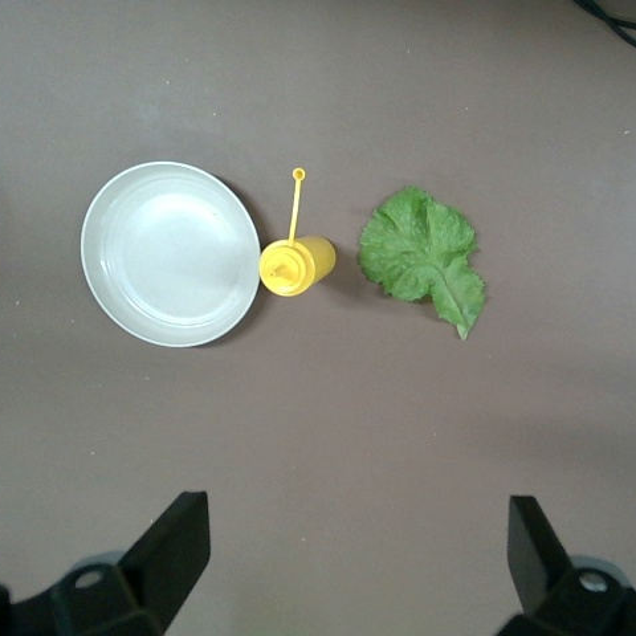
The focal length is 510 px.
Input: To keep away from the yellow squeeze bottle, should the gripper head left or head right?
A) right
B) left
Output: A) right
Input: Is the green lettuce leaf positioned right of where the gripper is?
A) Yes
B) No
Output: A) Yes
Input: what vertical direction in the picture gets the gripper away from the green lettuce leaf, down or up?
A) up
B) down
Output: B) down
